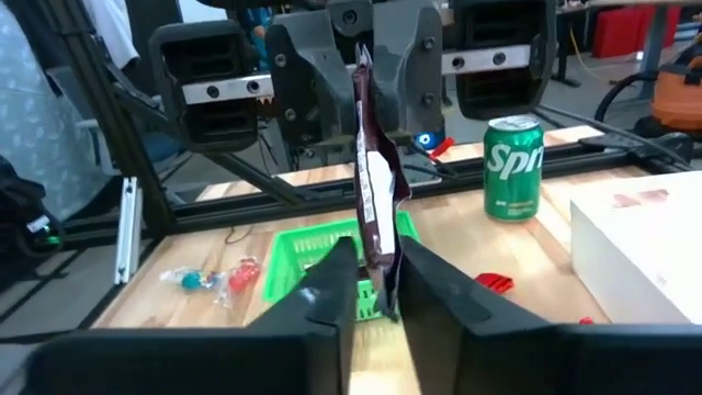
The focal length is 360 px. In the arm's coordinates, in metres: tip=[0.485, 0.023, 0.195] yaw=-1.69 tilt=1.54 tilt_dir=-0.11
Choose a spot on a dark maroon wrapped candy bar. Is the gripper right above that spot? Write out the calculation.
Dark maroon wrapped candy bar: at (372, 187)
Going straight down, the gripper lands at: (382, 254)
Error right in the picture ≈ 0.001 m
Error up in the picture ≈ 0.002 m
Picture right, in the arm's axes = (cos(yaw), sin(yaw)) = (cos(-1.69), sin(-1.69)) = (-0.119, -0.993)
Picture up, in the arm's axes = (-sin(yaw), cos(yaw)) = (0.993, -0.119)
Move = error right · picture right + error up · picture up = 0.001 · (-0.119, -0.993) + 0.002 · (0.993, -0.119) = (0.002, -0.001) m
New position = tip + move = (0.485, 0.023) + (0.002, -0.001) = (0.487, 0.022) m
Length of the move = √(0.002² + (-0.001)²) = 0.002 m
Lined up (within 0.02 m)? 0.002 < 0.02, so yes
